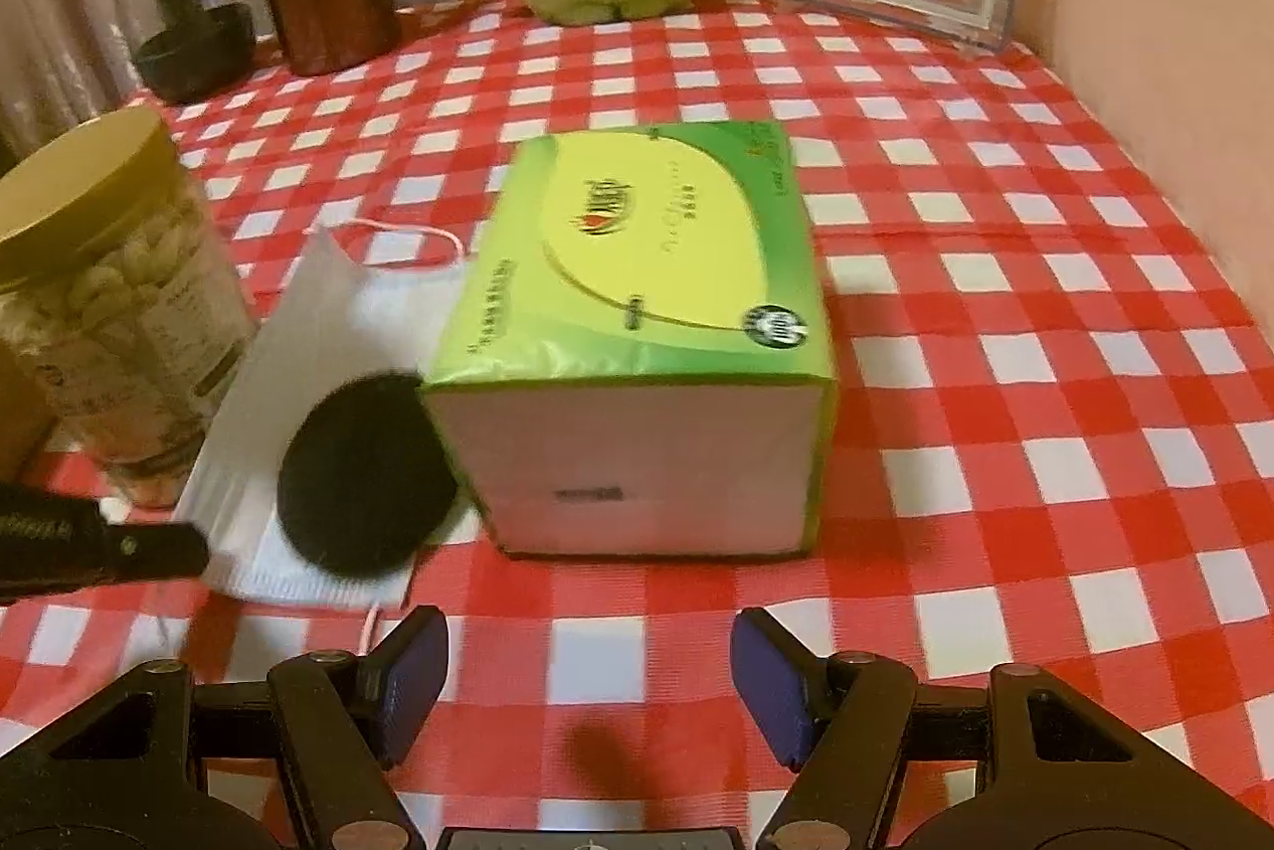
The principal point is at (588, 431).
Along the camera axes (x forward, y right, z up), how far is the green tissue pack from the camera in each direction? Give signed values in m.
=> 0.170, 0.012, 0.022
